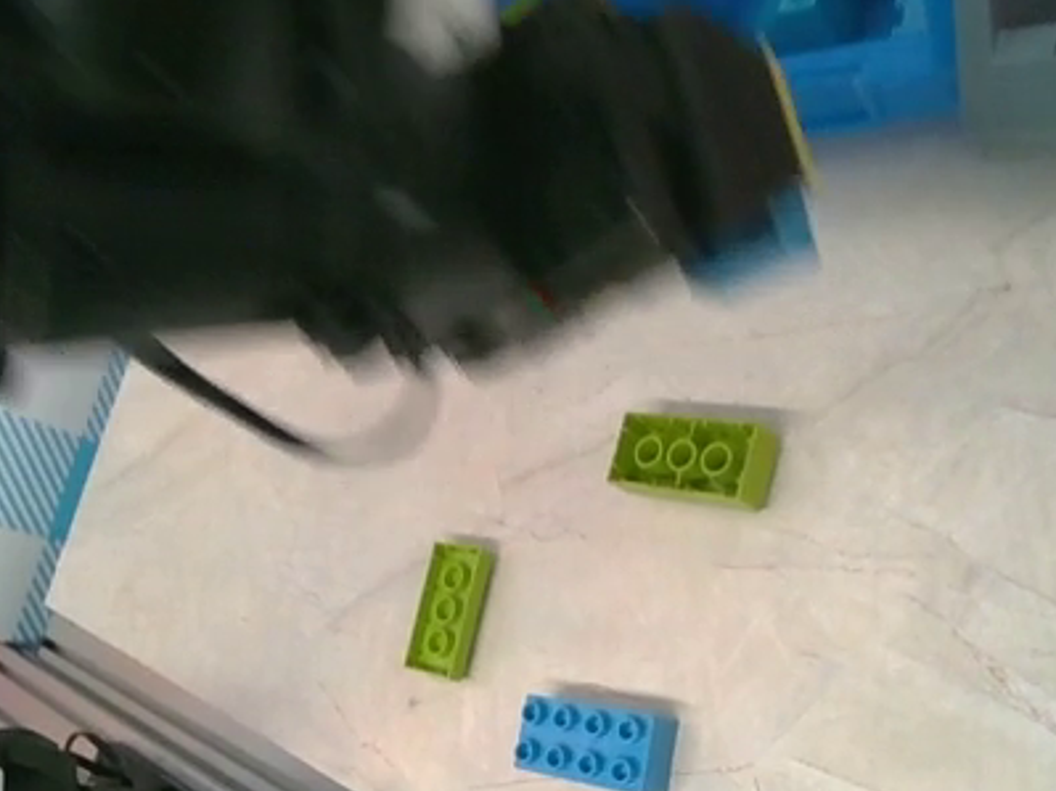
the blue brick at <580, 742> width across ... 3.1 cm
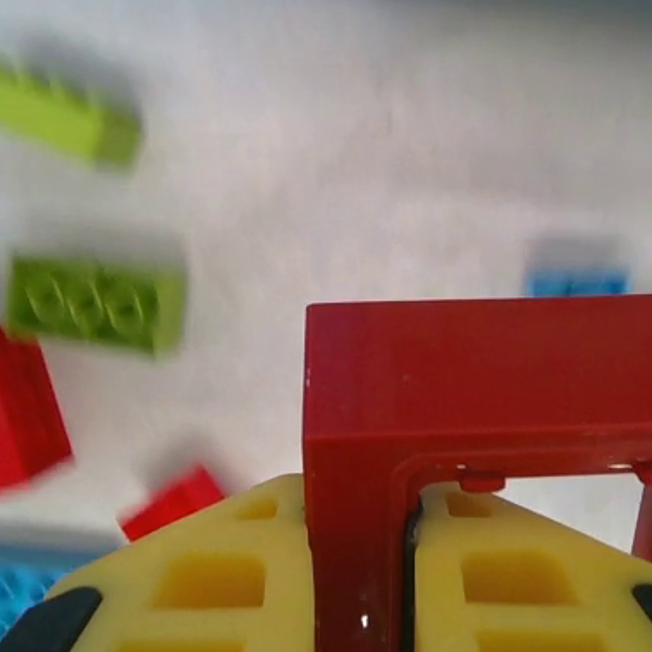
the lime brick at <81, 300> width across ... 2.8 cm
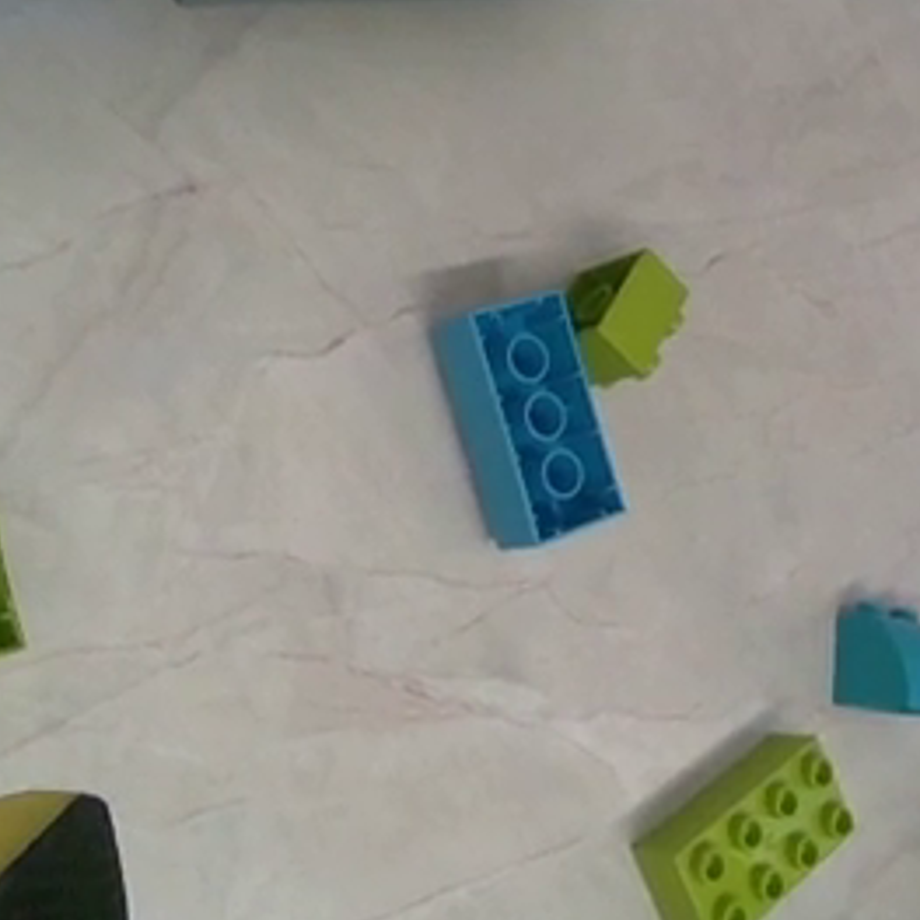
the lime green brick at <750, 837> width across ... 3.6 cm
